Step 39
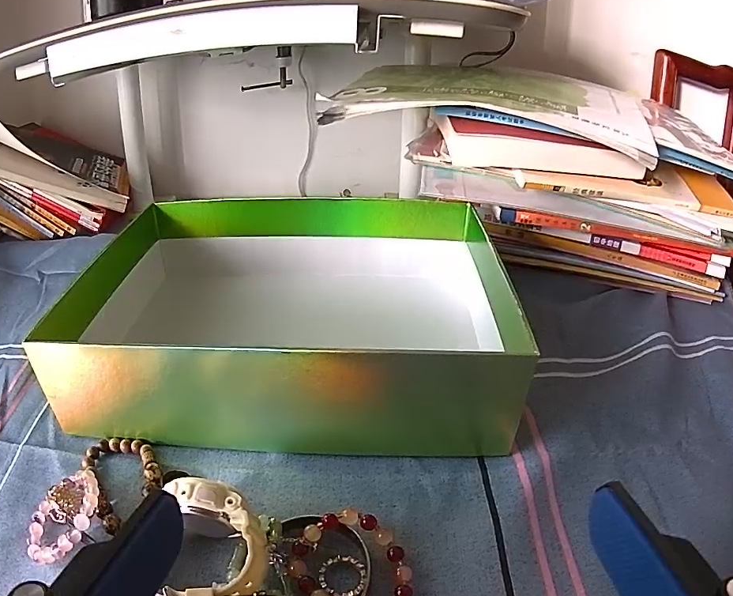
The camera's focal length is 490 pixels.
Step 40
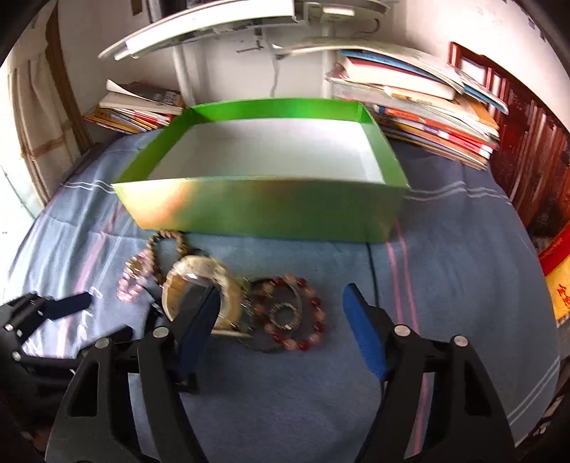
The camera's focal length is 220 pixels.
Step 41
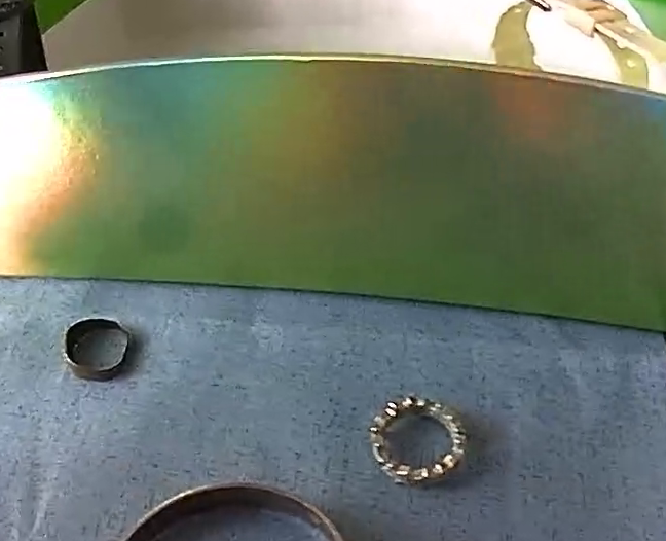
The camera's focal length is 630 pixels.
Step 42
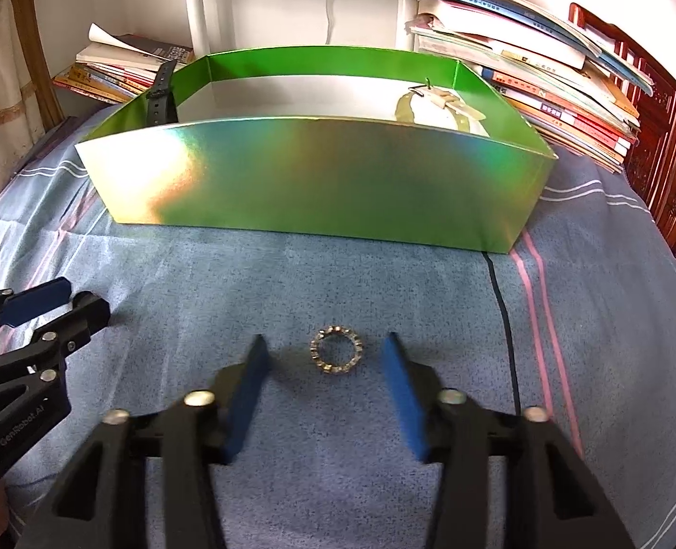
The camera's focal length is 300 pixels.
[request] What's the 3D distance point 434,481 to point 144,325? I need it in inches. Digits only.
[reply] 6.1
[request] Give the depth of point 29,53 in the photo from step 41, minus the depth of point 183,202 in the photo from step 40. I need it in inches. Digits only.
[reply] 1.4
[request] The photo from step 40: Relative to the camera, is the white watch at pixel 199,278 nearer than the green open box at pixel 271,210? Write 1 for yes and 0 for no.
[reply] 1
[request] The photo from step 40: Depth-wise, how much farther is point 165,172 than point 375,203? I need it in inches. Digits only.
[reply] 4.1
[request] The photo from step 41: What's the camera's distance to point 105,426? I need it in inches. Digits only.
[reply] 6.0
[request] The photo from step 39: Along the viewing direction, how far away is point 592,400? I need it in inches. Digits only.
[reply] 11.2
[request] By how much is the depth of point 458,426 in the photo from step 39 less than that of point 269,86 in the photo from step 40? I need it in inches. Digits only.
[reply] 9.2
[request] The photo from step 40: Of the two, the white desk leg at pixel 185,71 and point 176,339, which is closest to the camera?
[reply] point 176,339
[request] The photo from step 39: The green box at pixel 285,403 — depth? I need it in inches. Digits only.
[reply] 9.2
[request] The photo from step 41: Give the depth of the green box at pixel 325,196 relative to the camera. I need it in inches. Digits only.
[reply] 6.1
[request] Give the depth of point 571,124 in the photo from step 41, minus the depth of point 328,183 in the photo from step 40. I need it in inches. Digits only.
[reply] -0.8
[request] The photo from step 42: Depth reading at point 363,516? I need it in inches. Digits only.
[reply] 3.3
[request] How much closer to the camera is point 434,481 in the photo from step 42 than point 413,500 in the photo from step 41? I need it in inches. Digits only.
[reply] 1.6
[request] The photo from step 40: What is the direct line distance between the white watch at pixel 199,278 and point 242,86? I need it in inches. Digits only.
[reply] 20.8
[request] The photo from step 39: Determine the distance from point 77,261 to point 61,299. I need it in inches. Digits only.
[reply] 9.1
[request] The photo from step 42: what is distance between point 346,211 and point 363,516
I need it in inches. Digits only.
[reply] 5.6
